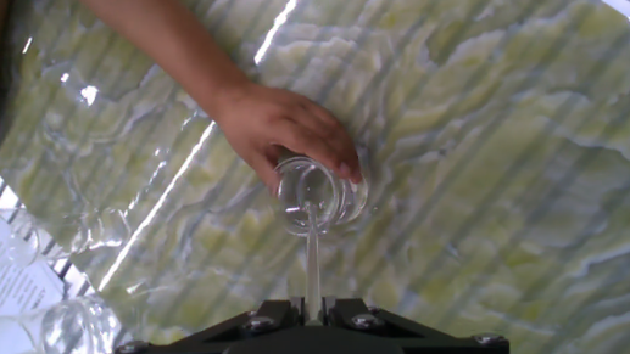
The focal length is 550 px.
Prompt: Where along the depth axis is the green marbled bench located at (x=514, y=150), counting from the camera?
Response: 50.3 cm

Prompt: Can you tell me which is farther away, the surface at (x=77, y=291) or the surface at (x=611, y=88)?
Response: the surface at (x=77, y=291)

Prompt: Work out how far the surface at (x=102, y=158) is from the camera's viewpoint.
Response: 70.6 cm

Prompt: Depth reading at the surface at (x=22, y=270)?
Response: 76.8 cm

